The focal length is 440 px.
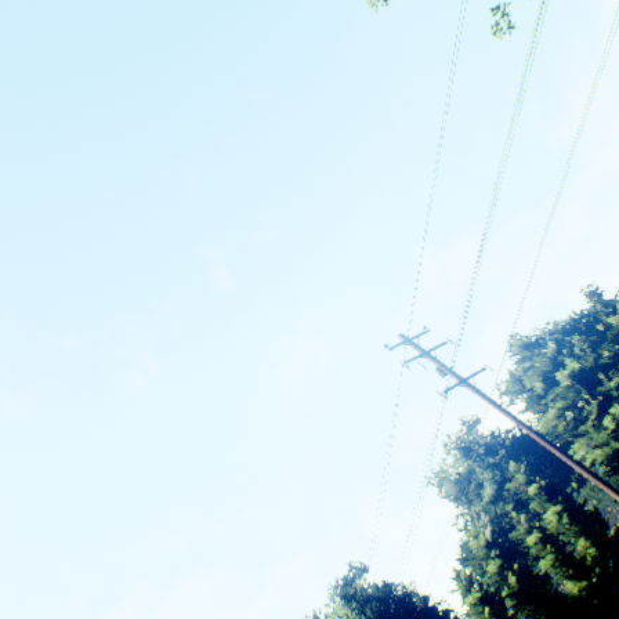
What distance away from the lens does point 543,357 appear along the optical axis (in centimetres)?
4926

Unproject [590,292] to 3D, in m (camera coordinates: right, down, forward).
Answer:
(51.19, -2.86, 75.41)

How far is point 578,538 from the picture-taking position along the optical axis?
43.9 metres

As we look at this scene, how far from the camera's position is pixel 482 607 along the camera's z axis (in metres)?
37.2

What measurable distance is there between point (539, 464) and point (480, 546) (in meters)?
24.1

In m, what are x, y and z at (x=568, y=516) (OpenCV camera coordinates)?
(27.67, 21.96, 43.28)

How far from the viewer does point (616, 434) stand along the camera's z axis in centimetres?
4322

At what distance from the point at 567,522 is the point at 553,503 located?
222 cm

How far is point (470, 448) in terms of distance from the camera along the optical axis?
56.4 meters

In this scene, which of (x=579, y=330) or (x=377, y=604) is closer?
(x=377, y=604)

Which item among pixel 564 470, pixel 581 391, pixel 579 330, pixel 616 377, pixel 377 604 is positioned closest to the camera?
pixel 616 377

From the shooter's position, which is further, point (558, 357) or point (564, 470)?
point (564, 470)

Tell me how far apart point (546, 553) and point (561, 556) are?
4.50 ft

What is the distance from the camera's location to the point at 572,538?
1749 inches

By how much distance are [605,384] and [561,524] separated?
1585cm

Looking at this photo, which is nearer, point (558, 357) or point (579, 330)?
point (558, 357)

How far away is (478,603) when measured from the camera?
37.3 metres

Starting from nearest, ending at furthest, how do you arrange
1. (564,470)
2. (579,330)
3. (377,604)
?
(377,604) < (564,470) < (579,330)

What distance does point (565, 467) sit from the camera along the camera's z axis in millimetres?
63436

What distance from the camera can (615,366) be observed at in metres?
44.2

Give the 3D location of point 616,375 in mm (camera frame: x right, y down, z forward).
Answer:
(31681, 6825, 42083)

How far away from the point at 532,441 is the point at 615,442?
17970 millimetres

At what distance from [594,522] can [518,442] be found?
17.0 m
